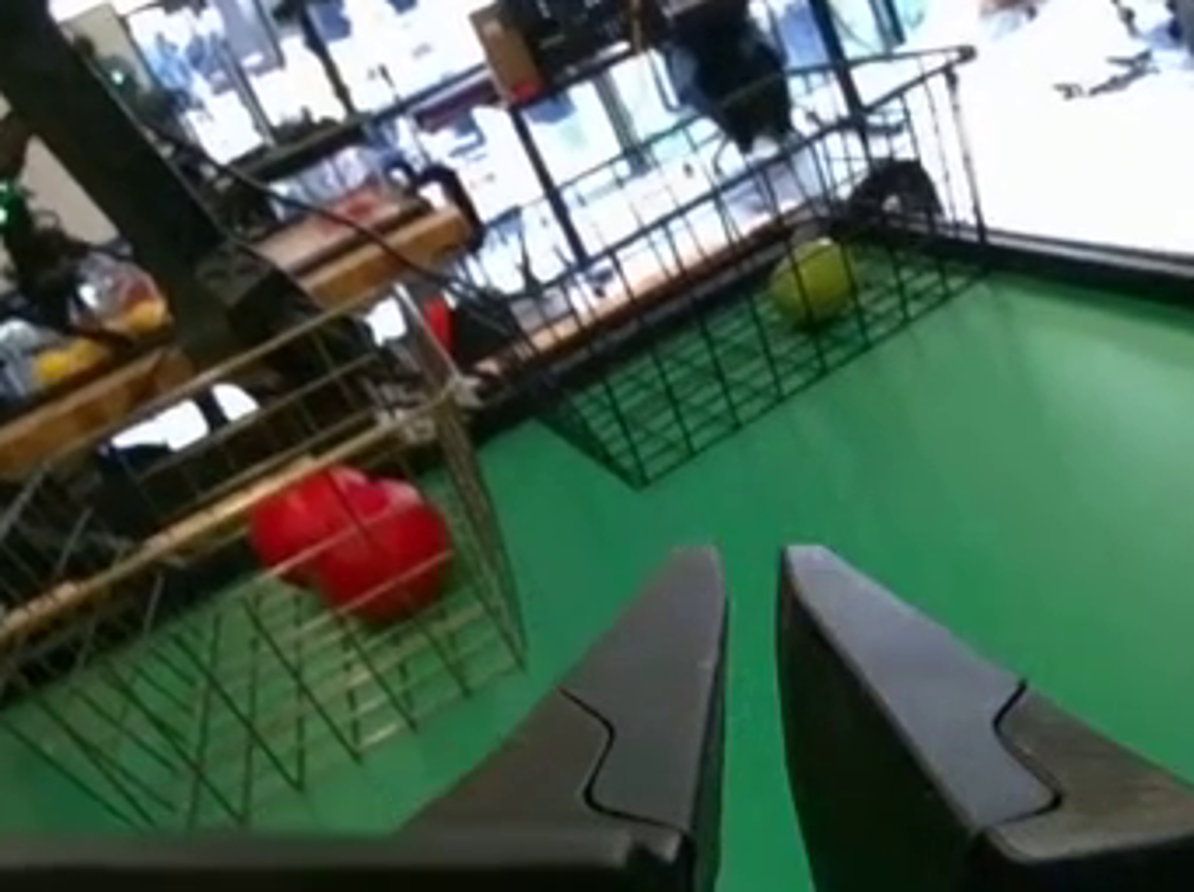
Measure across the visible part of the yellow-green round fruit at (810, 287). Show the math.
Actual size ≈ 5.2 cm
Edges: (781, 312), (848, 256)
Size in the image = √((848 − 781)² + (312 − 256)²) = 87 px
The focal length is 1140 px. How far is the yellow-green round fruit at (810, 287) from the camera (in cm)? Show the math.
Depth = focal length × actual size ÷ size in the image = 1140 × 5.2 ÷ 87 = 68.1 cm
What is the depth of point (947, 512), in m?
0.46
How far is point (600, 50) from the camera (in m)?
3.51
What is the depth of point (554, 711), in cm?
7.0
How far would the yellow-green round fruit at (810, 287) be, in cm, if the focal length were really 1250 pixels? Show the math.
Depth = focal length × actual size ÷ size in the image = 1250 × 5.2 ÷ 87 = 74.7 cm
